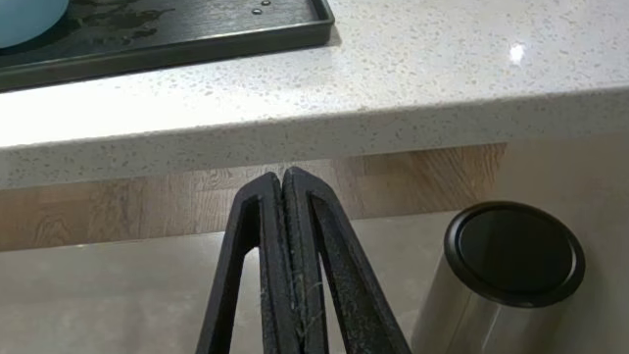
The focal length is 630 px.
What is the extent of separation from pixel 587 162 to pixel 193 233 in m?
0.82

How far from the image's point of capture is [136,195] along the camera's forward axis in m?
1.52

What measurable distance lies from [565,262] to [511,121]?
646mm

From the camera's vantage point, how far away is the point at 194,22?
1.544 feet

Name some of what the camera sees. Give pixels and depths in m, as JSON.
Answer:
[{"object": "black lid", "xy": [501, 297], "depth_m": 0.957}]

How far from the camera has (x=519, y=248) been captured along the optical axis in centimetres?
101.7

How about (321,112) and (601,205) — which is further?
(601,205)

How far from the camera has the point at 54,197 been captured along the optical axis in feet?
4.93

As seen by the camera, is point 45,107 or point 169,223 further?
point 169,223

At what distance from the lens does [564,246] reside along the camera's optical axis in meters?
1.02

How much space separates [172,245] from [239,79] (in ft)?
3.42

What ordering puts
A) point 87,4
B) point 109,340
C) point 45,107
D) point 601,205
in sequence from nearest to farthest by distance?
point 45,107 → point 87,4 → point 601,205 → point 109,340

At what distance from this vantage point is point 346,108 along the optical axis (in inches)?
16.15

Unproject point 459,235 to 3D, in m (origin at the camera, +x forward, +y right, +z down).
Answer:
(1.040, 0.228, 0.095)

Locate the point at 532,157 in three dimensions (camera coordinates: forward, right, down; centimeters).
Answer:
(122.6, 39.5, -3.4)

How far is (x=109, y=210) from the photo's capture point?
1.48 metres

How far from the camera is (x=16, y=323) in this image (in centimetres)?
124.6

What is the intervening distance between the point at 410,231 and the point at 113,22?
1072 mm
